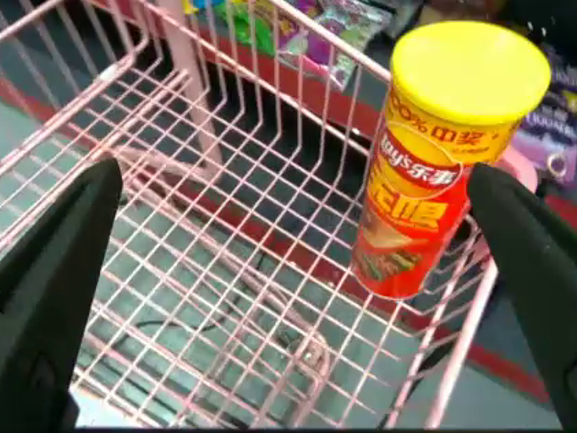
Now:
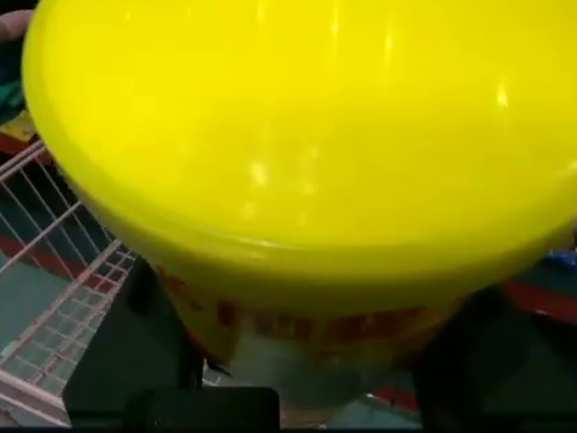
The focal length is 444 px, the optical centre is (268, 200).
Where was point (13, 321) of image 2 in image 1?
out of view
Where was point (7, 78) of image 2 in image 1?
out of view
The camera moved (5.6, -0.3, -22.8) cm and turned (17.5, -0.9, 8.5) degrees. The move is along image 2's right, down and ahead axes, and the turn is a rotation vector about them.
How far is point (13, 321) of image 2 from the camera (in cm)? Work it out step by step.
Same point in image 1: out of view, so can't triangulate
Estimated depth ≈ 126.9 cm
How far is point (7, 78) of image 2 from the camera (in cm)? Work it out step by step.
Same point in image 1: out of view, so can't triangulate
Estimated depth ≈ 119.6 cm
